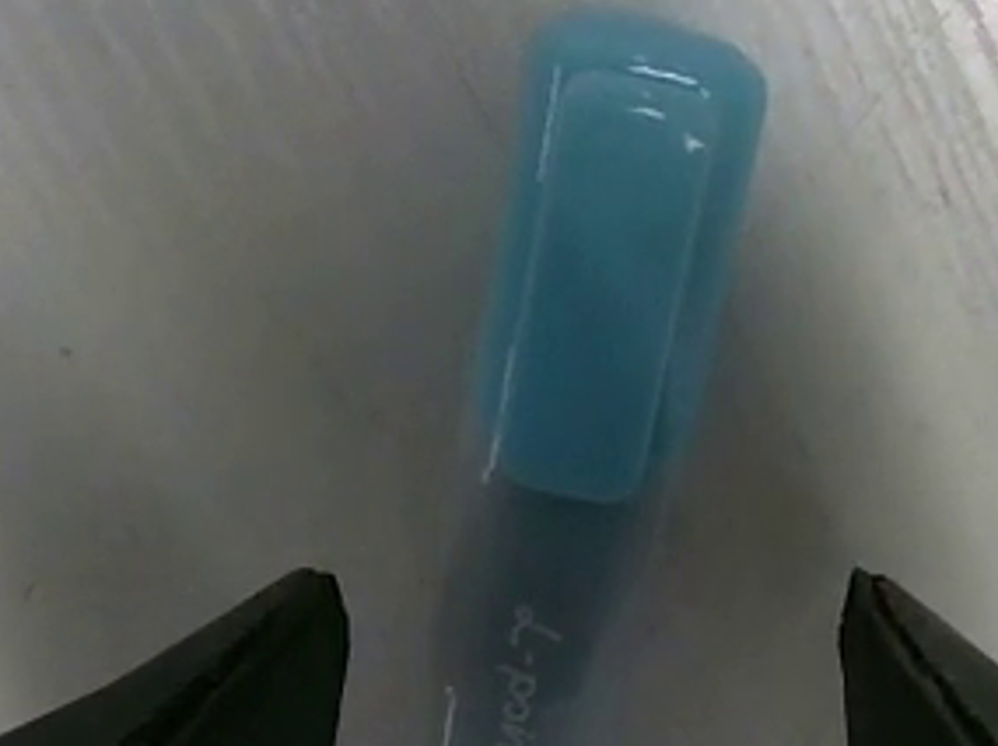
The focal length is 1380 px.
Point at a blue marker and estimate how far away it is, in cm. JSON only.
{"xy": [642, 110], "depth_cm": 12.5}
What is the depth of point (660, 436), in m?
0.135
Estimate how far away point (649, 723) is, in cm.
16.3
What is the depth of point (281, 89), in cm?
13.9
